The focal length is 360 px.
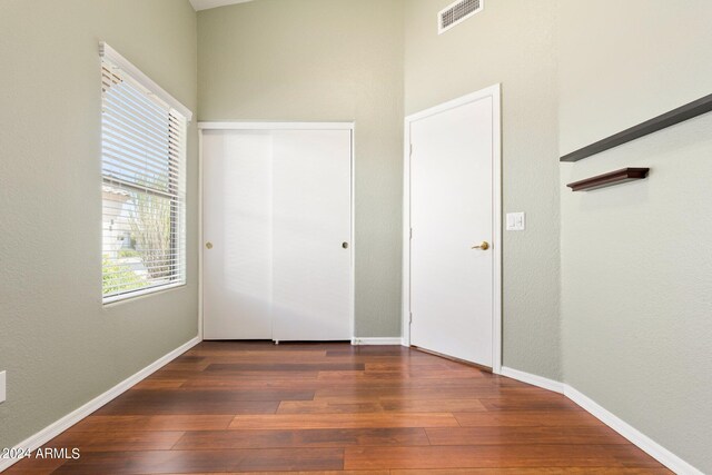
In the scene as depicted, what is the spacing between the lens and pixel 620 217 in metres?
1.84

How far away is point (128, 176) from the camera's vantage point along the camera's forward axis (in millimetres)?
2441

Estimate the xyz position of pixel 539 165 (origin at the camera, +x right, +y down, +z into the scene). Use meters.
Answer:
(1.23, -0.48, 2.43)

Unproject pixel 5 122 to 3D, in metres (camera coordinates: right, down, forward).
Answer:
(-1.48, -0.48, 1.53)

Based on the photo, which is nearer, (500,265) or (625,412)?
(625,412)

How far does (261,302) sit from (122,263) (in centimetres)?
134

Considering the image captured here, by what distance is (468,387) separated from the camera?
7.77ft

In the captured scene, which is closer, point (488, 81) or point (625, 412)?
point (625, 412)

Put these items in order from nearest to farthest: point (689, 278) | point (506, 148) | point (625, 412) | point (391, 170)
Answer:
1. point (689, 278)
2. point (625, 412)
3. point (506, 148)
4. point (391, 170)

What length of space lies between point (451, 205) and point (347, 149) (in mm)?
1157

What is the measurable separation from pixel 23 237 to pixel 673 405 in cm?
290

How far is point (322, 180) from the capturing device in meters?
3.48

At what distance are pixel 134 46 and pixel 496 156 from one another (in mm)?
2617

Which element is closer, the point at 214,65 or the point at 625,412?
the point at 625,412

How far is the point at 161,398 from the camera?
2.20 m

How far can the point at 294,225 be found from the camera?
11.4ft

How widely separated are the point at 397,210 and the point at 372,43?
1.60 m

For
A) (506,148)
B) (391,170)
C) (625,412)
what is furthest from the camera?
(391,170)

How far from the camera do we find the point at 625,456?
5.31 feet

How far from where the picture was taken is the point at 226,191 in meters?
3.50

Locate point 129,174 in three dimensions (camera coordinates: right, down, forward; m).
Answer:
(-1.53, -0.43, 2.46)

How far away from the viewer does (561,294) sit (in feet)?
7.62

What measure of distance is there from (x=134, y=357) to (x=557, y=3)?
359 cm
